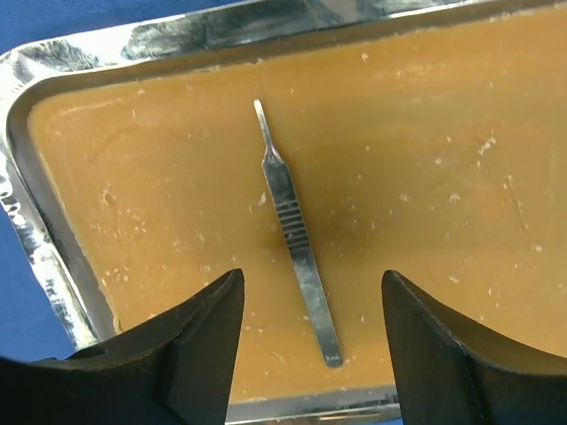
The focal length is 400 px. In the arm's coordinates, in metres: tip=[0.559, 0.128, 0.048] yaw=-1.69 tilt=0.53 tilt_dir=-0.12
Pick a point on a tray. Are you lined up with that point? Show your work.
Tray: pixel (45, 236)
Going straight down, the gripper lands at: (312, 260)
Offset right in the picture ≈ -0.105 m
Offset up in the picture ≈ 0.014 m
Picture right, in the arm's axes = (cos(yaw), sin(yaw)) = (cos(-1.69), sin(-1.69)) = (-0.119, -0.993)
Picture up, in the arm's axes = (-sin(yaw), cos(yaw)) = (0.993, -0.119)
Move = offset right · picture right + offset up · picture up = -0.105 · (-0.119, -0.993) + 0.014 · (0.993, -0.119) = (0.026, 0.103) m
Goal = tip + move = (0.559, 0.128) + (0.026, 0.103) = (0.585, 0.231) m
Length of the move = √(0.026² + 0.103²) = 0.106 m
Lined up (within 0.02 m)? 0.106 ≥ 0.02, so no
